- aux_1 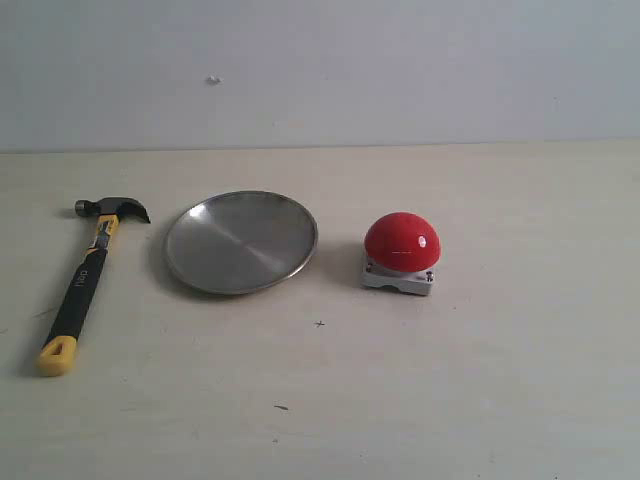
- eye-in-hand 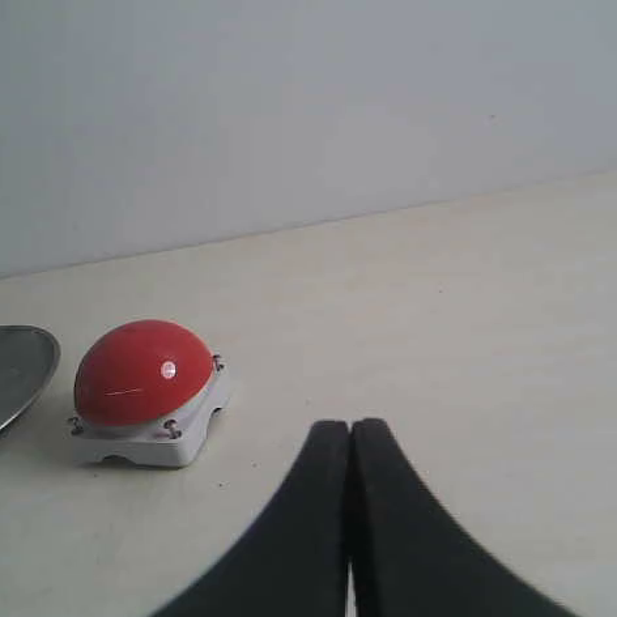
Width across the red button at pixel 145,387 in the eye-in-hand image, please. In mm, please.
Approx. 100 mm
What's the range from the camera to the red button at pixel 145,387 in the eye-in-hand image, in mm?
Approx. 403 mm
